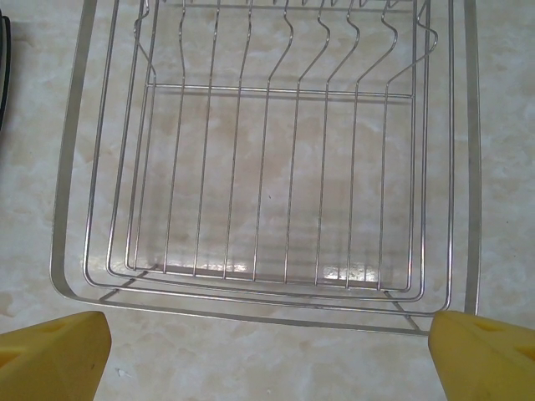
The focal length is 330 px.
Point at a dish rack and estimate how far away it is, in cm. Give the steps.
Position in the image: (273, 164)
Edge pixels: (59, 167), (480, 167)
Size in the image = 480 - 59 = 421 px
Actual size ≈ 44.4 cm
Depth = focal length * actual size / size in the image = 330 * 44.4 / 421 = 34.8 cm
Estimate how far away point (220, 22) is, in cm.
37.9
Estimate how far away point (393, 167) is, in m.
0.349
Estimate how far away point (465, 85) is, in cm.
35.5
